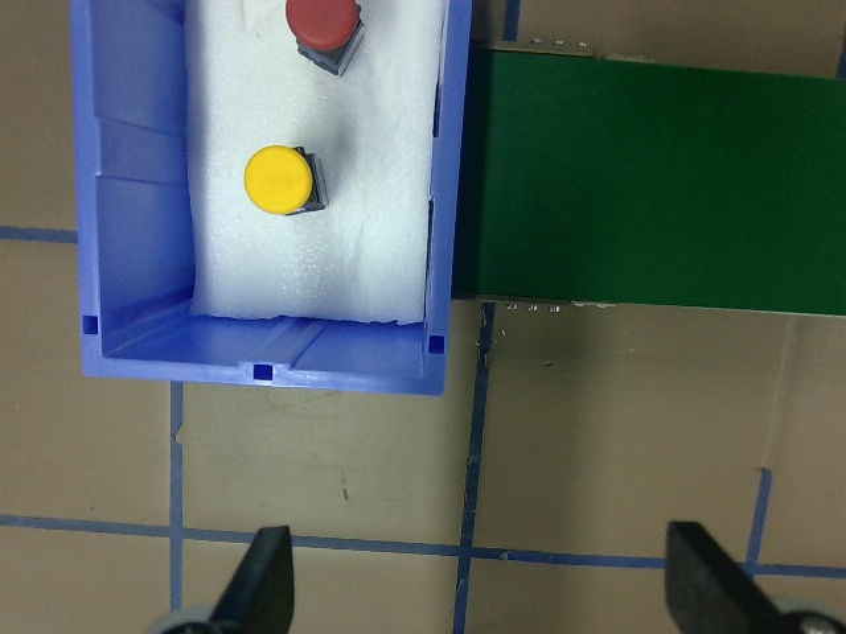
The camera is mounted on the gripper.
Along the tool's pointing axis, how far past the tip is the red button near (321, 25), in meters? It's 0.194 meters.
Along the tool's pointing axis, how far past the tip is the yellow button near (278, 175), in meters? It's 0.199 meters.
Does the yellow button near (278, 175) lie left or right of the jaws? Left!
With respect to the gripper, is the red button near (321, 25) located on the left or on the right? left
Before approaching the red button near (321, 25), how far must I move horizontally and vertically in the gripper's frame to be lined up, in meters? To center the red button near (321, 25) on the tool axis, the gripper moves 0.071 meters left and 0.196 meters up.
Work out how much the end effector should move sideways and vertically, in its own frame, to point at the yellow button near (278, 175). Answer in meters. The gripper should go 0.098 meters left and 0.117 meters up.
